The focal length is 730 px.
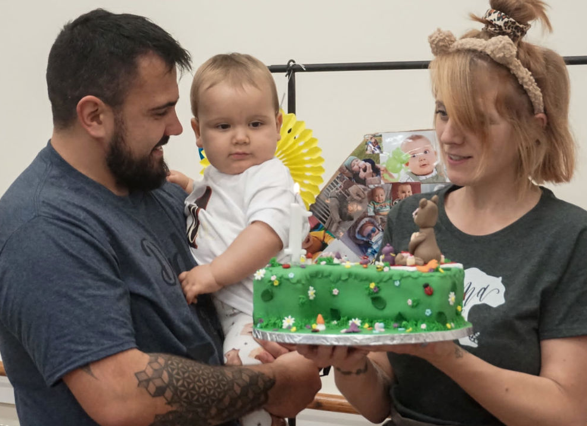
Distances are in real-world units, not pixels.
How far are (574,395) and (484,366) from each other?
19 centimetres

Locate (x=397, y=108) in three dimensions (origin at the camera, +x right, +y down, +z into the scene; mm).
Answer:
(419, -421, 2913)

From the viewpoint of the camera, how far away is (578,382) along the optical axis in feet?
4.29

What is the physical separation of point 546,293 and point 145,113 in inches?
34.1

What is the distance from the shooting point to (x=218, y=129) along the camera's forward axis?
1.71 m

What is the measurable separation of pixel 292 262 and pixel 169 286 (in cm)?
37

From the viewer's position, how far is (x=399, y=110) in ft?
9.55

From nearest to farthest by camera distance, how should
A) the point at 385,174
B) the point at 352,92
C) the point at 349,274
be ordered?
the point at 349,274 < the point at 385,174 < the point at 352,92

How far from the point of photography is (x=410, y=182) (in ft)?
6.71

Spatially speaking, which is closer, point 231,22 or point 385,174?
point 385,174

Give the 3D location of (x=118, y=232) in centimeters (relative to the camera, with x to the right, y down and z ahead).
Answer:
(-34, 4, 143)

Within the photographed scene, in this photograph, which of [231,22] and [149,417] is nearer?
[149,417]

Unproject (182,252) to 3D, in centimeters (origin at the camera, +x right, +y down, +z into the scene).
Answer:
(-25, 9, 163)

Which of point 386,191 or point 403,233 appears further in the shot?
point 386,191

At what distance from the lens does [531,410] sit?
1284mm

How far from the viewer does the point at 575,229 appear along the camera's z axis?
1.35 meters

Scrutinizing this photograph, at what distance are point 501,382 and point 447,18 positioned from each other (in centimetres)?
185

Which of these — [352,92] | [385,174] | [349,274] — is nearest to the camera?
[349,274]

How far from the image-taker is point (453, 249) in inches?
57.7

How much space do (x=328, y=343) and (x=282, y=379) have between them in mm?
461

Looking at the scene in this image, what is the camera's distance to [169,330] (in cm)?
145

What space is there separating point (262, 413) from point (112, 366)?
44cm

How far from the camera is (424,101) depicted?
9.43 ft
